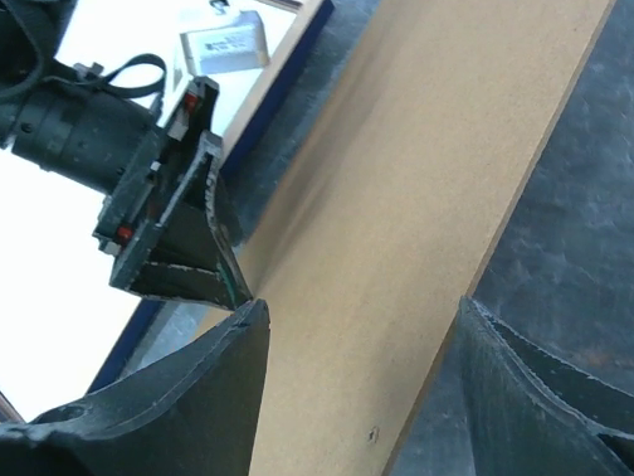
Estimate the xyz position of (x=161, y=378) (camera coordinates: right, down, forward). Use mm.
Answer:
(-26, 23, 92)

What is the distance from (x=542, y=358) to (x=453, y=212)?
0.092 metres

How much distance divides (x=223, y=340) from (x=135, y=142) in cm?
22.2

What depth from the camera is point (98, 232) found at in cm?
31.3

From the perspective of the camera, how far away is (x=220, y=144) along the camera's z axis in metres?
0.281

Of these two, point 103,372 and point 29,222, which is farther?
point 29,222

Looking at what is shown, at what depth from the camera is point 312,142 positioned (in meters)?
0.401

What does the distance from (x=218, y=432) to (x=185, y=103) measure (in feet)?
0.773

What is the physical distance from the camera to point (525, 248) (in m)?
0.344

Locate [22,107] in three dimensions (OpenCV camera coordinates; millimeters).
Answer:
(-147, -65, 286)

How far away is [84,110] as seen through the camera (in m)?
0.297

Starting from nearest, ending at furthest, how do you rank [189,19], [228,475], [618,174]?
[228,475] < [189,19] < [618,174]

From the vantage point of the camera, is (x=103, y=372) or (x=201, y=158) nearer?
(x=201, y=158)

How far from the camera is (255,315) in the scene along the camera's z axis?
13.3 centimetres

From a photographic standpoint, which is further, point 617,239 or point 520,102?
point 617,239

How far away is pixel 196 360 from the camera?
0.100m

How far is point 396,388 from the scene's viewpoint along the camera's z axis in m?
0.159

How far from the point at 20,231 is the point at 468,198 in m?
0.490

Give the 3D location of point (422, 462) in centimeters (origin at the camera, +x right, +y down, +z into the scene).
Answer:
(6.5, 13.8, 32.7)

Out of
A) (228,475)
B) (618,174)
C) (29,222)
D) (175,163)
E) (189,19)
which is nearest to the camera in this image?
(228,475)

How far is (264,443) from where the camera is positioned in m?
0.215

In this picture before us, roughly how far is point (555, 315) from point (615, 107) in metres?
0.148

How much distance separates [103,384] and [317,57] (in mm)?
315
